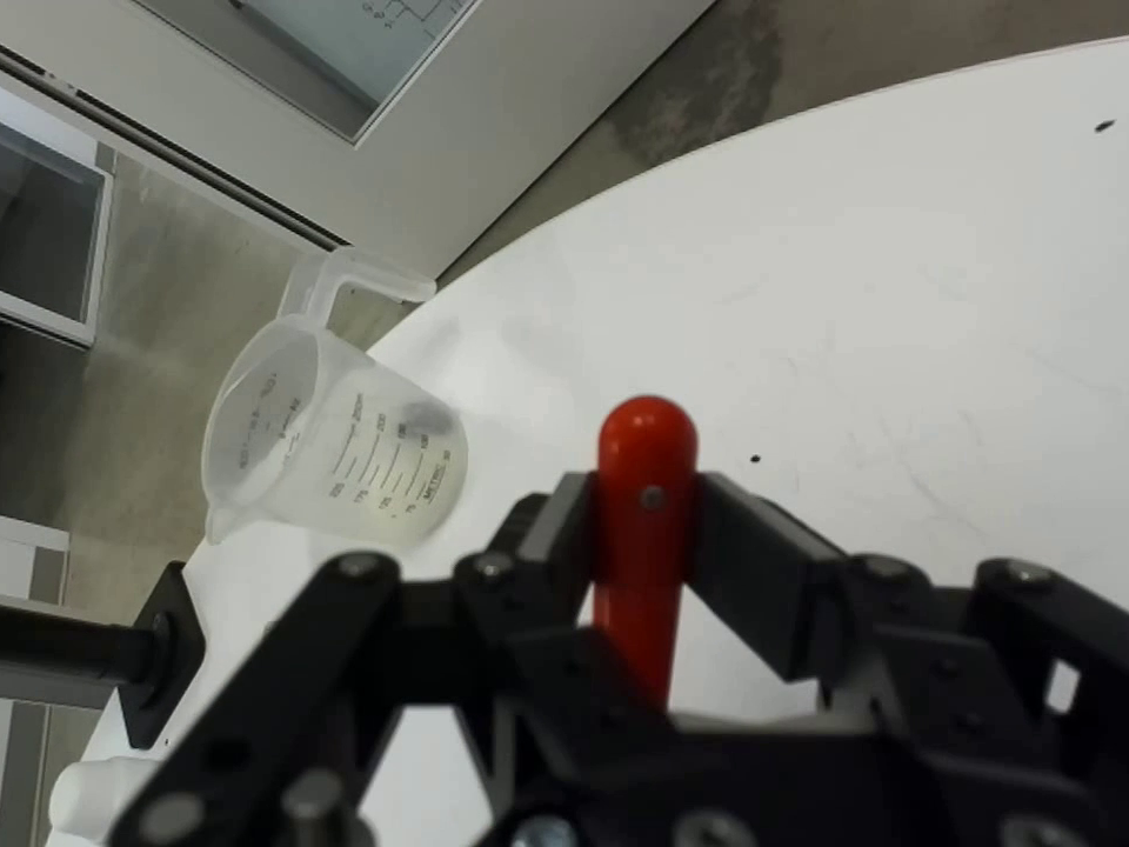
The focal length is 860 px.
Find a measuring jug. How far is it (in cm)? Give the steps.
Position in the image: (333, 457)
Endpoints: (334, 251), (334, 532)
Apparent size = 532 − 251 = 281 px
Real size ≈ 11.6 cm
Distance = focal length × real size ÷ apparent size = 860 × 11.6 ÷ 281 = 35.5 cm
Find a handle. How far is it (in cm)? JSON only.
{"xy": [349, 266], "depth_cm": 36.1}
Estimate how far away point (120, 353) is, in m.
3.177
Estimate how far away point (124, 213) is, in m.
3.813
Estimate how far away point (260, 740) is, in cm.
8.6
